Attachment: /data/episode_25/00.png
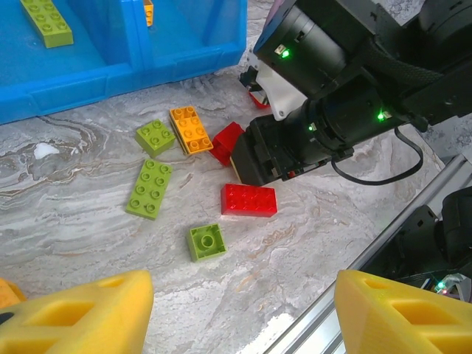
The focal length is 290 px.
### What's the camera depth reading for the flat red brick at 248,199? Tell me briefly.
Around 334 mm.

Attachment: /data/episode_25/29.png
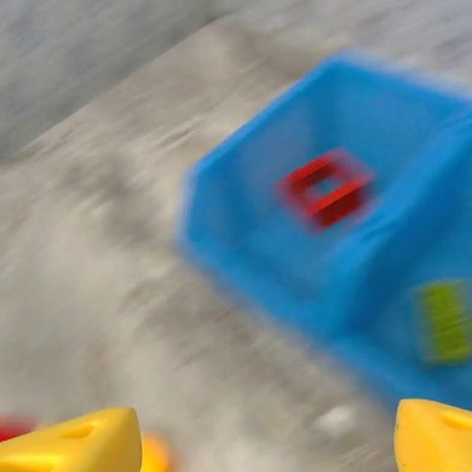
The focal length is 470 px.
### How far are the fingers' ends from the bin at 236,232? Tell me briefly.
365 mm.

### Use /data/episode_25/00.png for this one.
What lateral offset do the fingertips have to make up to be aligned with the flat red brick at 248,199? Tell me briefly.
Roughly 7 mm right.

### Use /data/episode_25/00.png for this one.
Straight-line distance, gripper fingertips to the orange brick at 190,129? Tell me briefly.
278 mm in a straight line.

